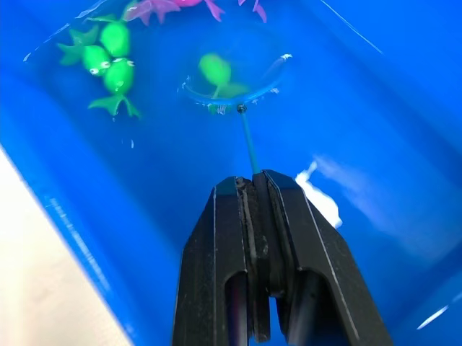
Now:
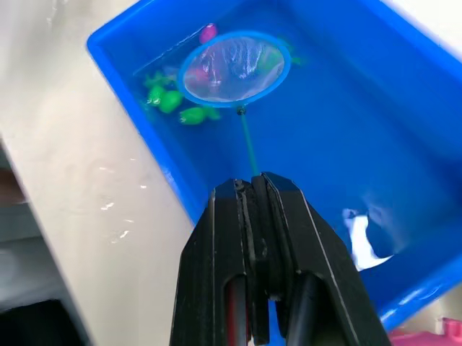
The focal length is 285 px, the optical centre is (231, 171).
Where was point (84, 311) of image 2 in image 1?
out of view
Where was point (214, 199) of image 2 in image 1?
on the gripper
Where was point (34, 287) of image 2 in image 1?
out of view
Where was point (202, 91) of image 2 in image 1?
moved
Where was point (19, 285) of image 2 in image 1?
out of view
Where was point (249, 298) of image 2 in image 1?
on the gripper
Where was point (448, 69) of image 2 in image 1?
out of view
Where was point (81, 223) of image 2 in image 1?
out of view
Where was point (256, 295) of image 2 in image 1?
on the gripper
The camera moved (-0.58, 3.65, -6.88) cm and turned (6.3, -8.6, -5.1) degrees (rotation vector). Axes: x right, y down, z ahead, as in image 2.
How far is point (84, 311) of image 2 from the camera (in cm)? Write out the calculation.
Same point in image 1: out of view, so can't triangulate
Depth by eye ≈ 24.2 cm
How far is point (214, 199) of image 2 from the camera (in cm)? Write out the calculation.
Same point in image 1: it moves with the camera, so can't triangulate
Depth by eye ≈ 7.2 cm
